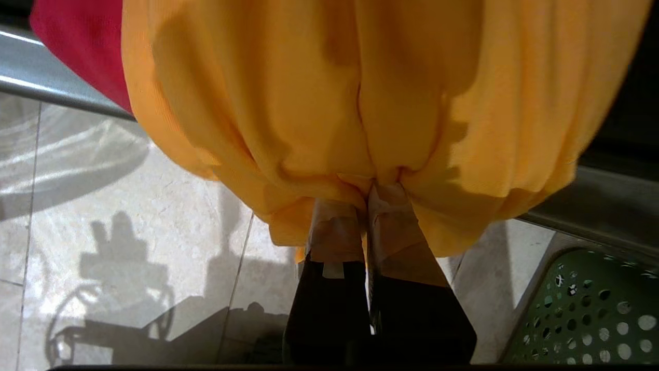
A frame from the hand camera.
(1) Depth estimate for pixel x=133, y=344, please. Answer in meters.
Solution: 0.580m
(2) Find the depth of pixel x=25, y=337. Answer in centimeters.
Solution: 57.8cm
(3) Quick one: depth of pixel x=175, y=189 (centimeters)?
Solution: 51.6cm
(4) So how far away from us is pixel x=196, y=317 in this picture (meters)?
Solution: 0.564m
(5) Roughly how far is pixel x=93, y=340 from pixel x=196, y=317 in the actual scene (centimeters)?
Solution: 19.6cm
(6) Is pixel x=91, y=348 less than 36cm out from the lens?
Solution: no
